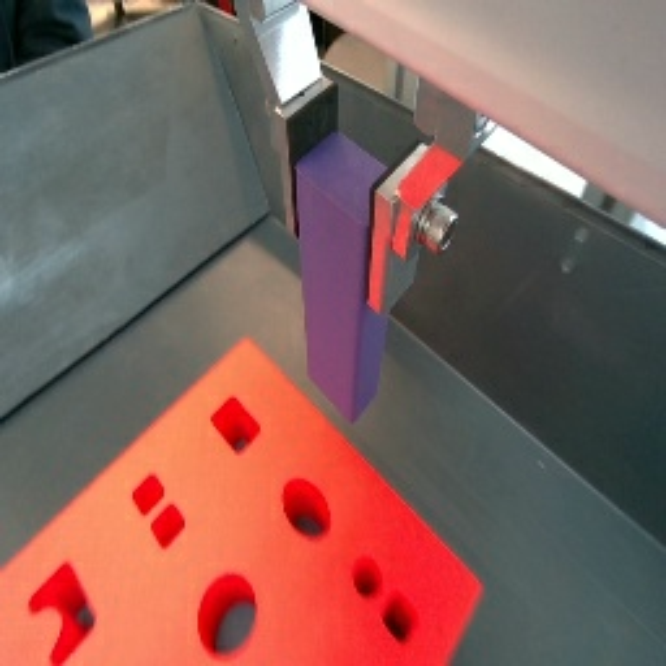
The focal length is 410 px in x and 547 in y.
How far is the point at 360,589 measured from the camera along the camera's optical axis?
0.900 feet

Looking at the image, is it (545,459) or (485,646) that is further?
(545,459)

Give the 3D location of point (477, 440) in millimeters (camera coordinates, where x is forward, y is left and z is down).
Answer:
(358, -134, 72)

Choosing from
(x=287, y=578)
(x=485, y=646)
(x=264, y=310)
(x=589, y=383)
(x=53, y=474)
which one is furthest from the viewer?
(x=264, y=310)

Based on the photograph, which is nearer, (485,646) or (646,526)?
(485,646)

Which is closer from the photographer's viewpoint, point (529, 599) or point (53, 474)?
point (529, 599)

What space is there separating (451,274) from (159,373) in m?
0.285

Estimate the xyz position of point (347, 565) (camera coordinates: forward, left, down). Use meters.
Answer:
(0.258, -0.014, 0.112)

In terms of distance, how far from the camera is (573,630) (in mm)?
283

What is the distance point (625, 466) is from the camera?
31.4 cm

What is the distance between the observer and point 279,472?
291mm

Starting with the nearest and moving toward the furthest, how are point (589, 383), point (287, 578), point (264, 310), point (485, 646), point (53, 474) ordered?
point (287, 578)
point (485, 646)
point (589, 383)
point (53, 474)
point (264, 310)

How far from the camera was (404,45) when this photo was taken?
7.6 centimetres

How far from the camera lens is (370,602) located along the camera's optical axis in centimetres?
24.8

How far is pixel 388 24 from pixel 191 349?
0.367m

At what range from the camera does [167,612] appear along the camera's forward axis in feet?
0.802

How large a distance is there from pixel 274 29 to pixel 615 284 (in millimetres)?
277

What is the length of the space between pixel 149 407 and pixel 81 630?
0.148m

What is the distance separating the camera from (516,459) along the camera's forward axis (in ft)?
1.143

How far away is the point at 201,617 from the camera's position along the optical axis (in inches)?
9.80

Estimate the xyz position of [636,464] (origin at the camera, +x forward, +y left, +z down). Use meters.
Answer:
(0.307, -0.237, 0.076)

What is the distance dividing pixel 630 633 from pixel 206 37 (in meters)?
0.593

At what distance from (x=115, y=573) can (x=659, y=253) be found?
38.3cm
